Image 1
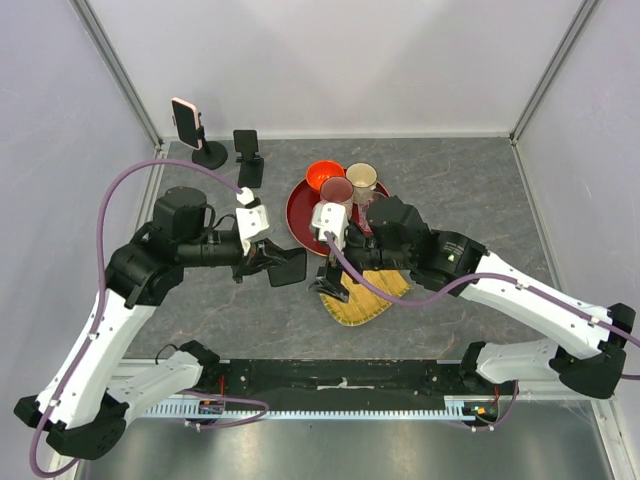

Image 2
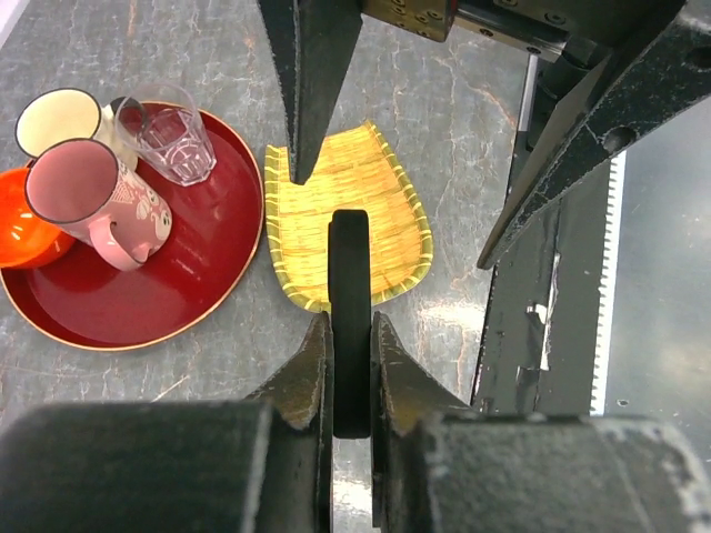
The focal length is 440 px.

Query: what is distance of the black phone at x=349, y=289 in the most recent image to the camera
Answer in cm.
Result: About 13.2 cm
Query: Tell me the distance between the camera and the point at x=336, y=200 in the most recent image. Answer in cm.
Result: About 49.8 cm
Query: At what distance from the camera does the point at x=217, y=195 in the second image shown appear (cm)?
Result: About 51.3 cm
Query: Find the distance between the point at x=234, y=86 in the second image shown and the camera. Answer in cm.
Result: About 56.3 cm
